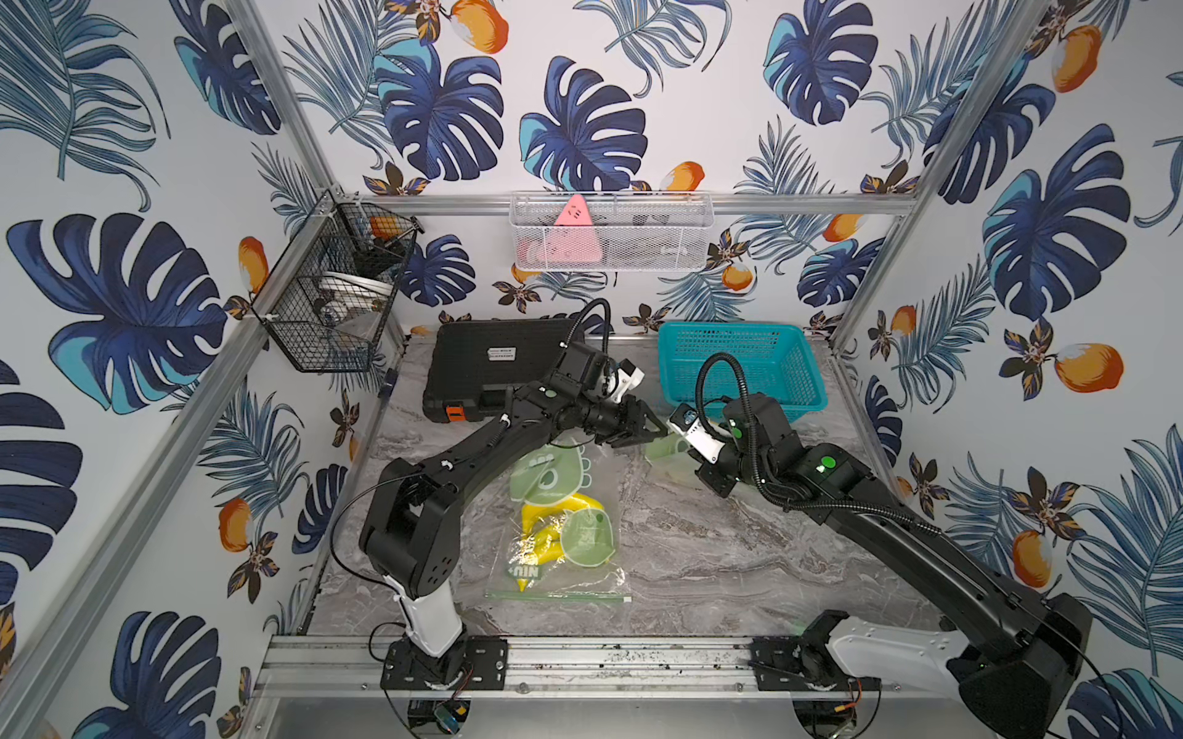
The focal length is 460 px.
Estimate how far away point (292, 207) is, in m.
0.85
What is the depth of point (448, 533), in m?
0.48
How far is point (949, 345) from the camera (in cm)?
87.1
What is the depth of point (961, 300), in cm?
84.6
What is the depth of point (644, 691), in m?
0.75
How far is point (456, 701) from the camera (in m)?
0.74
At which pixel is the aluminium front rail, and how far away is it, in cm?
(591, 666), 77.0 cm
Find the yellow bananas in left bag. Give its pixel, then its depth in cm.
(541, 540), 87.3 cm
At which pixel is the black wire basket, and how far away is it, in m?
(327, 304), 0.850 m
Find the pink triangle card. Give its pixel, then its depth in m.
(572, 238), 0.929 m
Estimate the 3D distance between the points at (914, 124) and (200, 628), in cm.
141.7
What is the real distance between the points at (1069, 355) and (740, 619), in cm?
63.3
